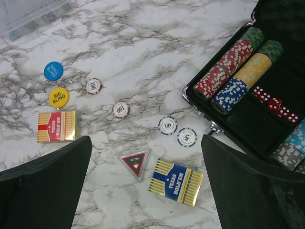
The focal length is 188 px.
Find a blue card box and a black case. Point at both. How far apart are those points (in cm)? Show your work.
Blue card box: at (176, 182), depth: about 35.5 cm
Black case: at (250, 126), depth: about 36.2 cm
Gap across the image: about 17.9 cm
Depth gap = 36.2 - 35.5 = 0.7 cm
Straight-line distance = sqrt(gap across the image^2 + depth gap^2) = sqrt(17.9^2 + 0.7^2) = 17.9 cm
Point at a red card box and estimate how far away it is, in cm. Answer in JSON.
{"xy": [57, 126], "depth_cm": 41.1}
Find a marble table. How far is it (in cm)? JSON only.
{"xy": [143, 38], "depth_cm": 44.4}
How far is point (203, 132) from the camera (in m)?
0.39
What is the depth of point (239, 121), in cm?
36.3
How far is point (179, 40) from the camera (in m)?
0.43
